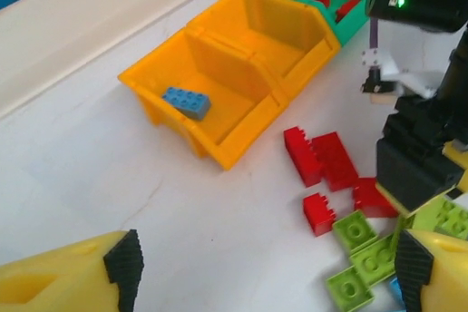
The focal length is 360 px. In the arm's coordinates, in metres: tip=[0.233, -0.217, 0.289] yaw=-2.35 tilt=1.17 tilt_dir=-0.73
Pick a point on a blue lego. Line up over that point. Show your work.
Blue lego: pixel (194, 104)
Going straight down, the gripper lands: below the image
Gap right in the image ≈ -0.122 m
Gap up in the image ≈ 0.289 m
Image right, in the arm's axes = (cos(yaw), sin(yaw)) = (cos(-2.35), sin(-2.35)) = (-0.703, -0.711)
Image up, in the arm's axes = (-sin(yaw), cos(yaw)) = (0.711, -0.703)
Move = gap right × image right + gap up × image up = -0.122 × (-0.703, -0.711) + 0.289 × (0.711, -0.703) = (0.291, -0.116) m
New position = tip + move = (0.233, -0.217) + (0.291, -0.116) = (0.524, -0.333) m
Distance to move = √(0.291² + (-0.116)²) = 0.313 m
Already lined up (within 0.02 m)? 0.313 ≥ 0.02, so no
